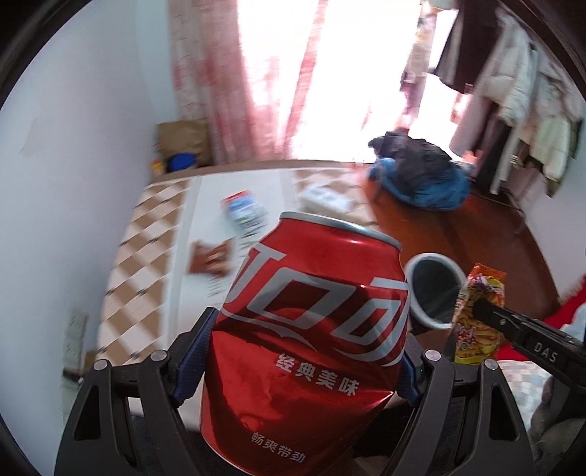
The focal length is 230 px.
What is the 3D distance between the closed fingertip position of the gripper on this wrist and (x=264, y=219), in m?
0.331

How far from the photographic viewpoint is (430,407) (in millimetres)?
45

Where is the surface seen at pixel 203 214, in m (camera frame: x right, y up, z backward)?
(-0.190, 0.072, -0.445)

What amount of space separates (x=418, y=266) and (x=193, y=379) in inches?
28.43

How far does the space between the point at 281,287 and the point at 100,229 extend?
2.925 feet

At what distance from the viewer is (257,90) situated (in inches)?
30.54

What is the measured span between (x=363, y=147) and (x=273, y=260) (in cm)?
133.8

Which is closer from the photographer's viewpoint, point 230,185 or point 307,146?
point 230,185

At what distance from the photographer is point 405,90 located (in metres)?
0.784

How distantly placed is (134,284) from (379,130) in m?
1.320

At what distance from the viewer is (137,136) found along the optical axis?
0.772m

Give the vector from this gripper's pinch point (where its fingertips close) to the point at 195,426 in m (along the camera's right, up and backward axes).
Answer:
(-0.140, -0.218, -0.090)

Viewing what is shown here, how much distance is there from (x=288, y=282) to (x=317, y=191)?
398 mm

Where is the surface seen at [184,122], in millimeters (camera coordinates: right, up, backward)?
(-562, 646, -929)

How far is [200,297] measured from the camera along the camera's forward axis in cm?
34.1

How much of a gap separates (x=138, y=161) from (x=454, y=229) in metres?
1.724

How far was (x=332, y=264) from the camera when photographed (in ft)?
0.241

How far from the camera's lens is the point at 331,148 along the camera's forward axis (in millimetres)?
1126

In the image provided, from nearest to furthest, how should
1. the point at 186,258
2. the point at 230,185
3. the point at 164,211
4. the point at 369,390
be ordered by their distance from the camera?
the point at 369,390 → the point at 186,258 → the point at 164,211 → the point at 230,185

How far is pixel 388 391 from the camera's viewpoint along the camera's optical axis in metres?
0.064

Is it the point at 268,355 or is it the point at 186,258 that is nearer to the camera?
the point at 268,355

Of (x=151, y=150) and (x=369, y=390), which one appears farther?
(x=151, y=150)

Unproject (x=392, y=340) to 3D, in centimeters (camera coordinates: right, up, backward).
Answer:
(3.3, -3.1, -6.7)

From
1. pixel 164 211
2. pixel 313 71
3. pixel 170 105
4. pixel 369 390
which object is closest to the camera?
pixel 369 390

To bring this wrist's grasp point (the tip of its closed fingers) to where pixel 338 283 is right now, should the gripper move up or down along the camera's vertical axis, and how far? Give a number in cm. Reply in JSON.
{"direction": "up", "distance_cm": 2.3}

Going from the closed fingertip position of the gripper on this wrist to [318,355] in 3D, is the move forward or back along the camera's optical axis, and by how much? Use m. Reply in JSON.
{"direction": "back", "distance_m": 0.060}

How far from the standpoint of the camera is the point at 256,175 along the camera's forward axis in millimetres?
523
